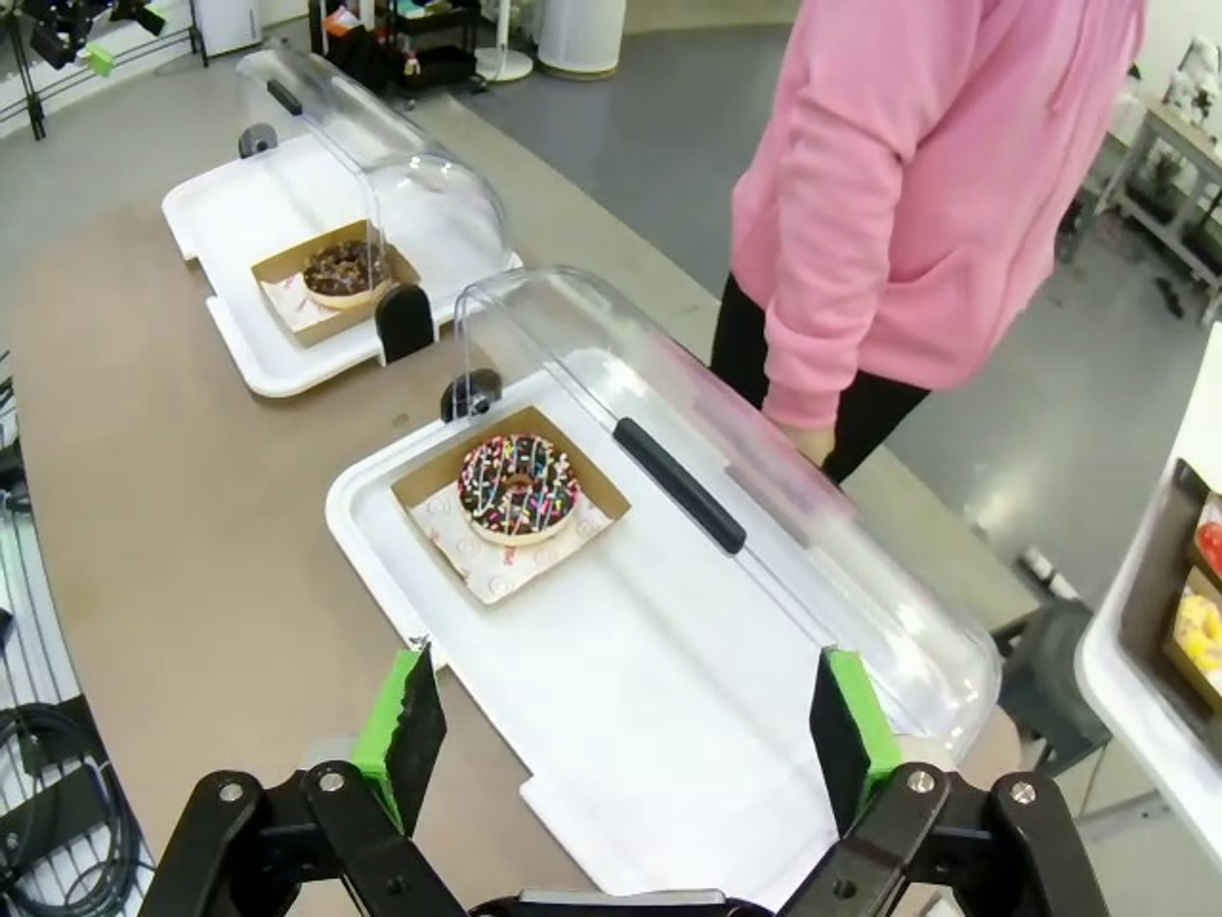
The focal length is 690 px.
Query: Which is larger in real life: the sprinkled donut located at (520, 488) or the cardboard box located at (422, 488)?
[1] the sprinkled donut
[2] the cardboard box
Result: 2
Query: Should the cardboard box located at (422, 488) be slid right or left to be centred horizontally, assuming the camera doesn't move?
[1] left
[2] right
Result: 2
